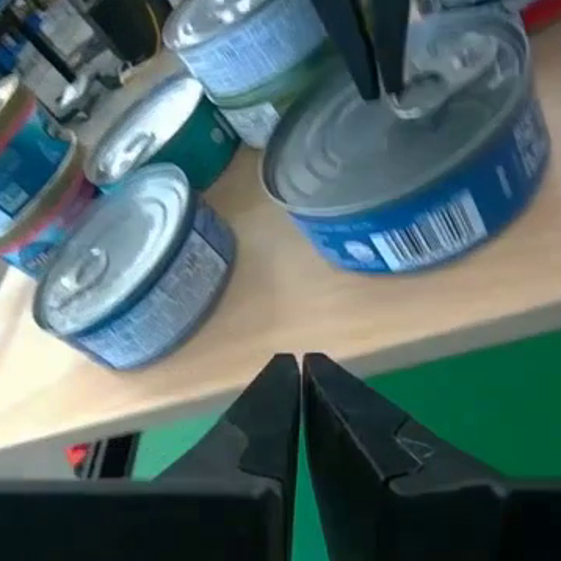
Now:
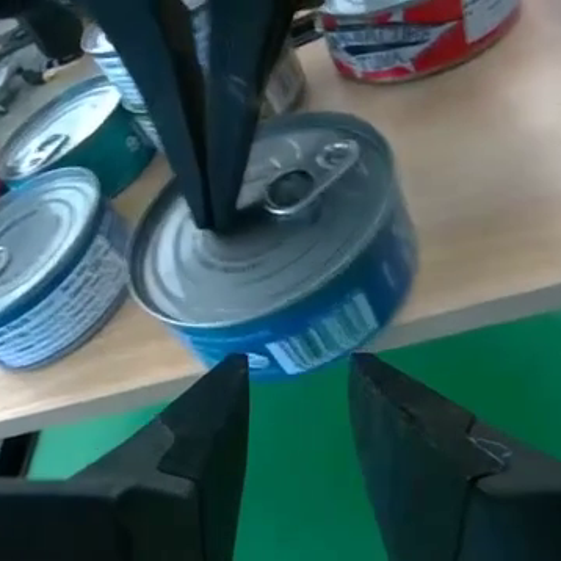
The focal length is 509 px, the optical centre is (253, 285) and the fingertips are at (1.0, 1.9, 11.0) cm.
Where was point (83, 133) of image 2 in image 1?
[169, 130]
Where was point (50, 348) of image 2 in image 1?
[153, 348]
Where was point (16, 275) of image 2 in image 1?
[116, 276]
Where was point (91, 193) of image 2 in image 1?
[181, 189]
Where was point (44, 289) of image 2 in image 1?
[143, 289]
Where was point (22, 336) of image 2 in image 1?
[125, 336]
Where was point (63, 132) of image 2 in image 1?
[148, 131]
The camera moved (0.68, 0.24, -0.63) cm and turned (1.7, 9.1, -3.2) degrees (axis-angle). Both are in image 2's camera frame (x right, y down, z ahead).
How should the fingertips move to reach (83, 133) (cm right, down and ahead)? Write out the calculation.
In image 1: (169, 130)
Lens distortion: small
With the camera's turn undone = (169, 130) rotated by (-1.7, -9.1, 3.2) degrees = (93, 134)
Shift in x = 93 - 83 = 10 px
Pixels from centre = 93 - 253 = -160 px
Depth = (focal length × move right - pixels from centre × move ahead) / shift = (509 × 0.68 - (-160) × (-0.63)) / 10 = (346.12 - 100.8) / 10 = 245.32 / 10 = 24.5 cm
Right of the camera = (x - centre x) × depth / focal length = (83 - 253) × 24.5 / 509 = -8.2 cm
Down from the camera = (y - centre y) × depth / focal length = (133 - 285) × 24.5 / 509 = -7.3 cm
Offset = (right, down, depth) - fingertips = (-8.2, -7.3, 24.5) - (1.0, 1.9, 11.0) = (-9.2, -9.2, 13.5) cm
Between the fingers? no
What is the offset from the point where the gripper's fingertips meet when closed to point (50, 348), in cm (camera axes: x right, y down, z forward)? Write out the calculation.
In image 1: (153, 348)
Lens distortion: small
With the camera's turn undone = (153, 348) rotated by (-1.7, -9.1, 3.2) degrees = (61, 358)
Shift in x = 61 - 50 = 11 px
Pixels from centre = 61 - 253 = -192 px
Depth = (focal length × move right - pixels from centre × move ahead) / shift = (509 × 0.68 - (-192) × (-0.63)) / 11 = (346.12 - 120.96) / 11 = 225.16 / 11 = 20.5 cm
Right of the camera = (x - centre x) × depth / focal length = (50 - 253) × 20.5 / 509 = -8.2 cm
Down from the camera = (y - centre y) × depth / focal length = (348 - 285) × 20.5 / 509 = 2.5 cm
Offset = (right, down, depth) - fingertips = (-8.2, 2.5, 20.5) - (1.0, 1.9, 11.0) = (-9.2, 0.6, 9.5) cm
Between the fingers? no
